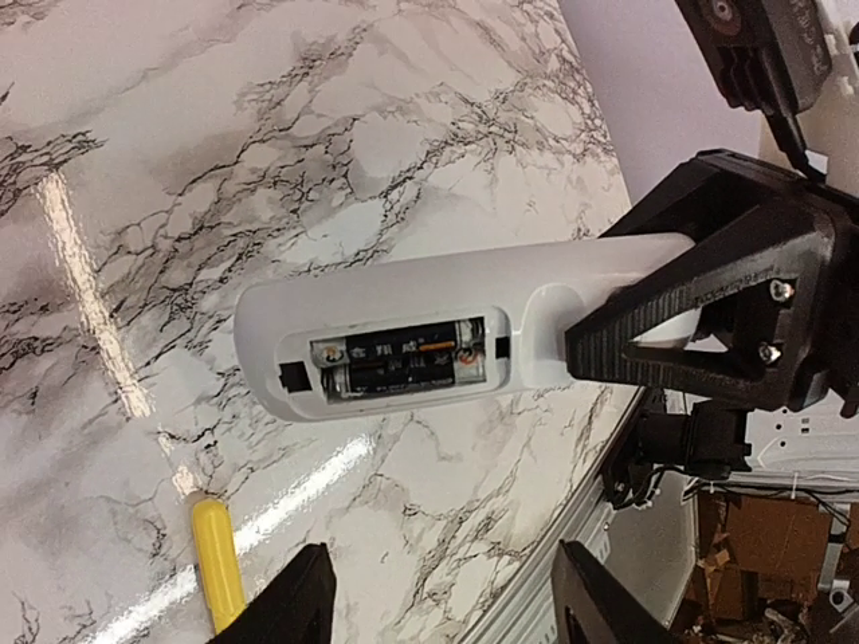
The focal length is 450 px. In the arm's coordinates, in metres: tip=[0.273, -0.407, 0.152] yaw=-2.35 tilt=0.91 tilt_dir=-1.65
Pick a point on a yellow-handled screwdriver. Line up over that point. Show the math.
Yellow-handled screwdriver: pixel (210, 517)
Where the gripper would land: (233, 470)
Error right in the picture ~ -0.017 m
Error up in the picture ~ -0.018 m
Picture right, in the arm's axes = (cos(yaw), sin(yaw)) = (cos(-2.35), sin(-2.35)) = (-0.703, -0.711)
Picture up, in the arm's axes = (-sin(yaw), cos(yaw)) = (0.711, -0.703)
Move = error right * picture right + error up * picture up = -0.017 * (-0.703, -0.711) + (-0.018) * (0.711, -0.703) = (-0.001, 0.025) m
New position = tip + move = (0.273, -0.407) + (-0.001, 0.025) = (0.272, -0.382) m
Distance to move = sqrt((-0.001)**2 + 0.025**2) = 0.025 m
Lined up before the move (within 0.02 m)? 0.025 >= 0.02, so no
